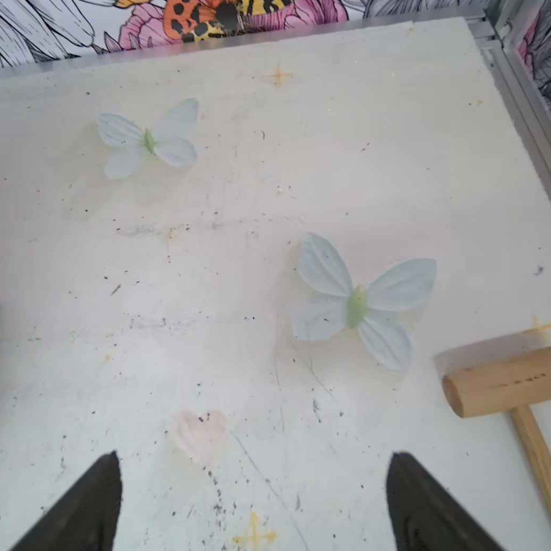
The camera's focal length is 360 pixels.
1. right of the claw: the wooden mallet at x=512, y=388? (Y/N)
Y
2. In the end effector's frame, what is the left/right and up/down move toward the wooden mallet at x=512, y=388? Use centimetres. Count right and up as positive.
(15.5, -6.5)
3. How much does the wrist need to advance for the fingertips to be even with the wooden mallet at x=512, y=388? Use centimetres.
9.5
